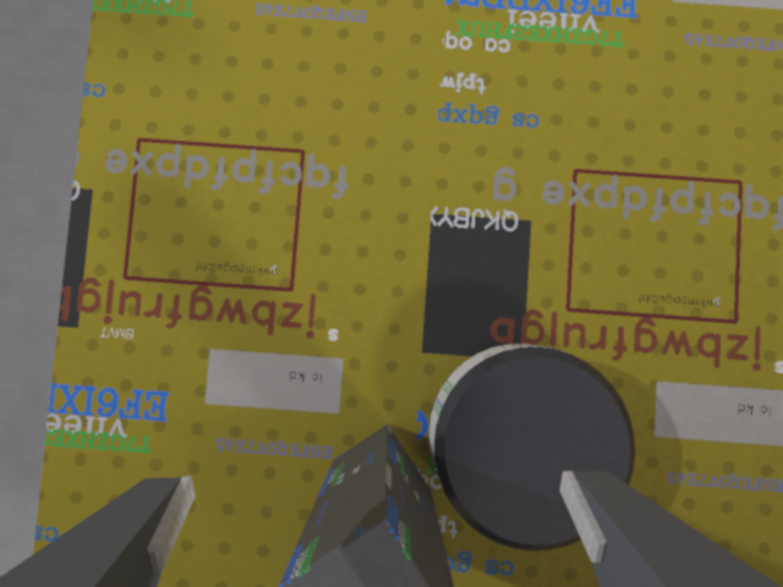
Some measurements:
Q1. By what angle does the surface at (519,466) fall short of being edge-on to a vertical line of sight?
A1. 90°

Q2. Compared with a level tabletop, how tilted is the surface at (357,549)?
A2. 0°

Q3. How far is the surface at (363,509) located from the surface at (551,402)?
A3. 10.4 centimeters

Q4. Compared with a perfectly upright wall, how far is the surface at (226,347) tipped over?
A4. 90°

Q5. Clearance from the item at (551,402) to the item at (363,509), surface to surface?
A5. 0.7 centimeters

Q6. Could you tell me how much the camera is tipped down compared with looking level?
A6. 87°

